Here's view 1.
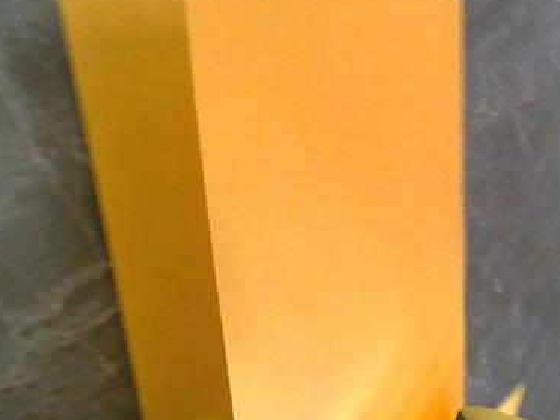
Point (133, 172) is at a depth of 91 mm.
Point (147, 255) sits 94 mm from the camera.
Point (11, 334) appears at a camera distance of 83 mm.
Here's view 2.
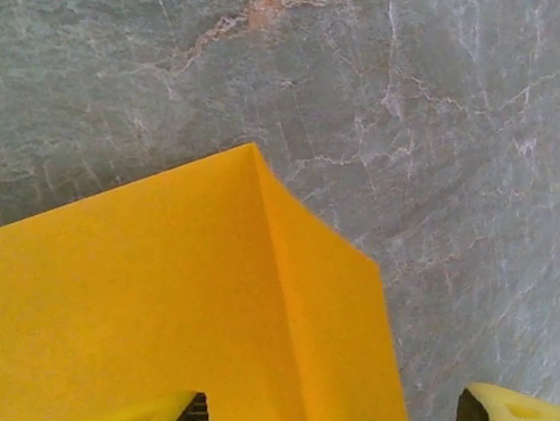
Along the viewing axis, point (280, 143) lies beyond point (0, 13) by 52 mm.
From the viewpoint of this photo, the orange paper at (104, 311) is 116 mm away.
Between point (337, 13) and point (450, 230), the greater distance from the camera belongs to point (450, 230).
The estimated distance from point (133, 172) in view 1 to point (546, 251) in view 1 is 164 mm.
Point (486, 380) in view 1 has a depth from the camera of 180 mm.
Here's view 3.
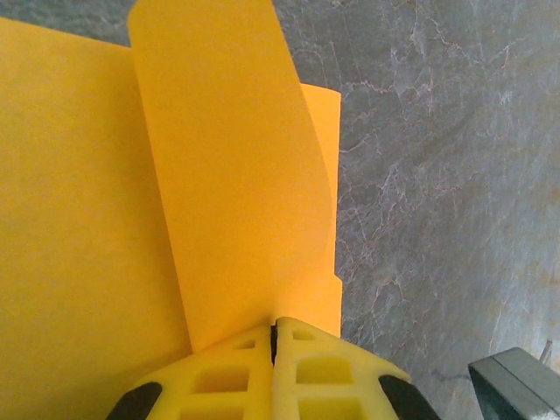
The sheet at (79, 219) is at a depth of 59 mm.
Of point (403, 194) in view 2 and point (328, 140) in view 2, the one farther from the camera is point (403, 194) in view 2.
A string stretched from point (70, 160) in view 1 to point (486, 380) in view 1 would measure 146 mm.
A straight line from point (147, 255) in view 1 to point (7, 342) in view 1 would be 22 mm long.
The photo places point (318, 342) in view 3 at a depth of 77 mm.
